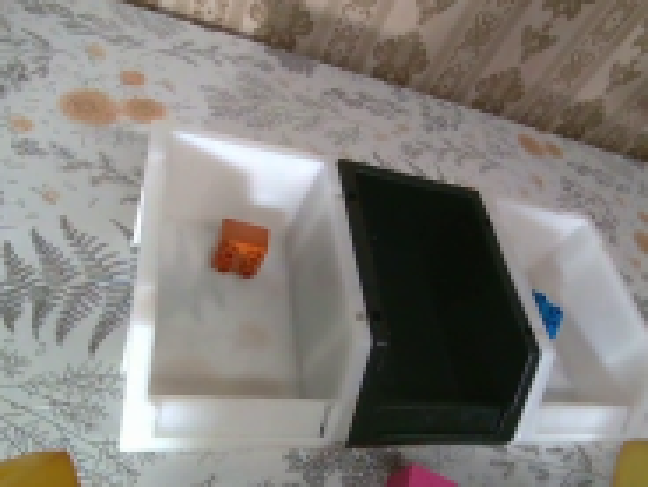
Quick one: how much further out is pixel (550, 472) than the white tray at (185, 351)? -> 2.1 inches
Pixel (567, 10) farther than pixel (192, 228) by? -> 8.5 inches
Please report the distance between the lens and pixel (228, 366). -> 12.9 inches
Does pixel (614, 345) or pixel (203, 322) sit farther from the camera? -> pixel (614, 345)
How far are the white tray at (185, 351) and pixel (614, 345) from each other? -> 12.8 inches
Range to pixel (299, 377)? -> 13.5 inches
